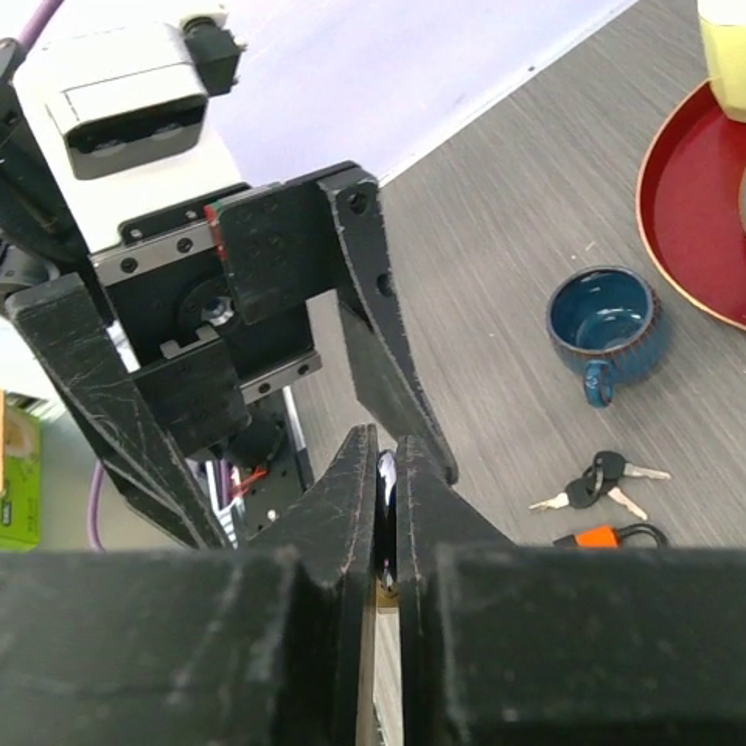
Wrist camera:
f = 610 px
Say the depth of the key at (x=580, y=496).
Answer:
45 centimeters
how far apart the small blue bowl at (x=608, y=327) and the key at (x=580, y=496)
Answer:
14 centimeters
Not the length, the width: how wide is the small blue bowl at (x=608, y=327)?
Answer:
8 centimeters
i need the depth for the small blue bowl at (x=608, y=327)
Answer:
49 centimeters
